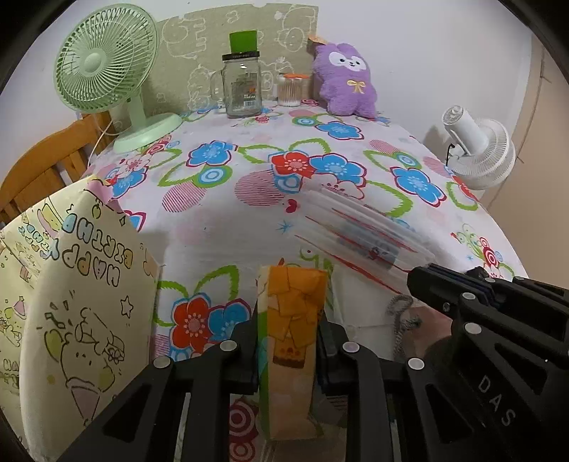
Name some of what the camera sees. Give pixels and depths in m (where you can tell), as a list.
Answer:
- flowered table [221,220]: 0.194 m
- green fan [107,68]

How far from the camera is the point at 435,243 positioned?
18.0 centimetres

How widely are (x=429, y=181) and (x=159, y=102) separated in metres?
0.61

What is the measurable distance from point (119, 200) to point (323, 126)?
346 mm

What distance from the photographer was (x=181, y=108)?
1.412 feet

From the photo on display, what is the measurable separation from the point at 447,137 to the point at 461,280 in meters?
0.85

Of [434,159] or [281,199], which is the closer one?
[281,199]

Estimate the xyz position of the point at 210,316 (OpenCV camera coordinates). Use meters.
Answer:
(-0.052, 0.047, 0.139)

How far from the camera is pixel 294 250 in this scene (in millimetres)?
174

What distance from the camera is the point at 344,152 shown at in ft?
0.91

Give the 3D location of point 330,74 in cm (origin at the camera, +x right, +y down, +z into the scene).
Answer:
(9.4, -37.1, 35.1)

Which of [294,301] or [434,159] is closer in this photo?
[294,301]

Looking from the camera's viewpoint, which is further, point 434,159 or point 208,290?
point 434,159

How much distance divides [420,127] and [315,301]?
2.627ft

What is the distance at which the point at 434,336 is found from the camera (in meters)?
0.10

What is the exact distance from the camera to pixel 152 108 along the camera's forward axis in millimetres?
401

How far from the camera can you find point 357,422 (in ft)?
0.15

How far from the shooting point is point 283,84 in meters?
0.38
